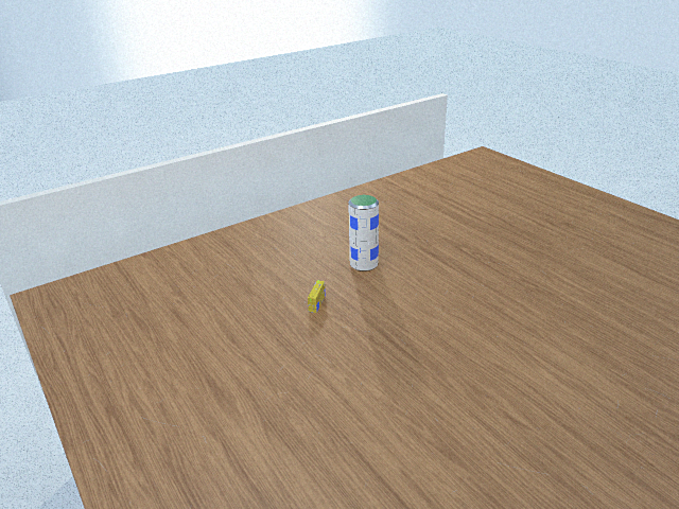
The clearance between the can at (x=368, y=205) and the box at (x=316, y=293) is 9cm.
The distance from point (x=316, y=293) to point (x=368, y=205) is 18cm.
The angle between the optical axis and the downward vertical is 59°.
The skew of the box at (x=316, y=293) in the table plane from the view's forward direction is 16°.
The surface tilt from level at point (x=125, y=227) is 90°.
